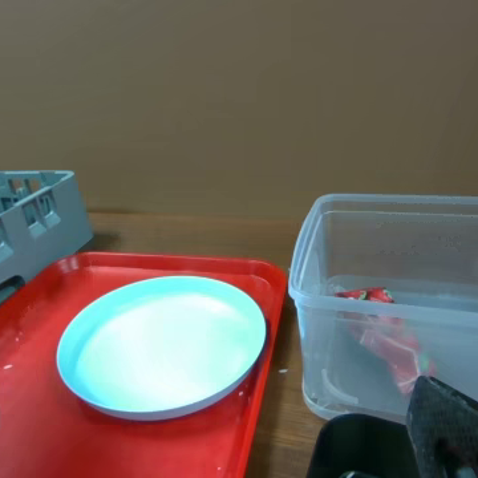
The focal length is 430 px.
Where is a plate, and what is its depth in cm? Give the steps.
Position in the image: (159, 345)
Edges: (60, 373), (264, 322)
Size in pixels = sqrt((264 - 60)^2 + (373 - 322)^2) = 210 px
Real size: about 17.9 cm
Depth = focal length * real size / size in pixels = 430 * 17.9 / 210 = 36.7 cm
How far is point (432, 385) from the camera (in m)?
0.087
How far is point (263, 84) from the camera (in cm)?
55.6
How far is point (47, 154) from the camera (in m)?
0.728
